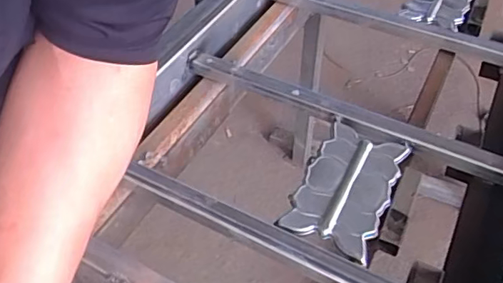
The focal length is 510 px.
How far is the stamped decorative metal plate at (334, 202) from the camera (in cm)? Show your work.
Edges: (406, 144), (352, 260)
True size: about 11.6 cm
Apparent size = sqrt((406 - 352)^2 + (260 - 144)^2) = 128 px
Distance from the camera = focal length * true size / apparent size = 510 * 11.6 / 128 = 46.2 cm
